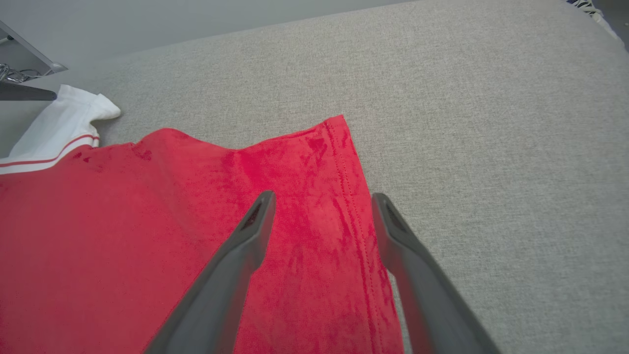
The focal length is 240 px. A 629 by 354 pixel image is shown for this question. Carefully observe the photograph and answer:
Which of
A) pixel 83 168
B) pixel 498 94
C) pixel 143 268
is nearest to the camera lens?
pixel 143 268

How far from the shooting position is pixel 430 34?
24.9 centimetres

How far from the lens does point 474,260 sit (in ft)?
0.482

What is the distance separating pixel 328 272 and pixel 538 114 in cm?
20.6

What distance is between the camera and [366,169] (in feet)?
0.603

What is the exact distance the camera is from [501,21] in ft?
0.815

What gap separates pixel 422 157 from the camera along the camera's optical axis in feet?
0.596

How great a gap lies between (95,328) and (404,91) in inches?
11.94

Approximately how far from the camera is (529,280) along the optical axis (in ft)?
0.454

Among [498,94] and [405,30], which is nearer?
[498,94]

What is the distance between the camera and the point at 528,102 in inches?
7.56

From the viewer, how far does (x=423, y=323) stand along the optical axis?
0.061 metres

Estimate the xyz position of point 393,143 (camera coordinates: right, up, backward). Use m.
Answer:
(0.064, 0.026, -0.191)

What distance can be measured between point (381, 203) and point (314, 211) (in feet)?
0.269

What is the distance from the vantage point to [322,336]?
139mm

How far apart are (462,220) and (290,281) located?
0.392ft

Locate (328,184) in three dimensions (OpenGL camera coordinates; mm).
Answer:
(11, -6, -178)

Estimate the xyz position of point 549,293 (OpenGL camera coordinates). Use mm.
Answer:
(138, -68, -134)

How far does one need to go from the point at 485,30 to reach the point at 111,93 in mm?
431

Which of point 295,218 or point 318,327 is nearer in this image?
point 318,327

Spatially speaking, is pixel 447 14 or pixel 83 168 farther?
pixel 447 14

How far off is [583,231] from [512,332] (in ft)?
0.265

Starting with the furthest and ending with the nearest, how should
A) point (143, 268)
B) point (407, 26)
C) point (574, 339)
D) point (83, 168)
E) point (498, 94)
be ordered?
point (407, 26)
point (83, 168)
point (498, 94)
point (143, 268)
point (574, 339)
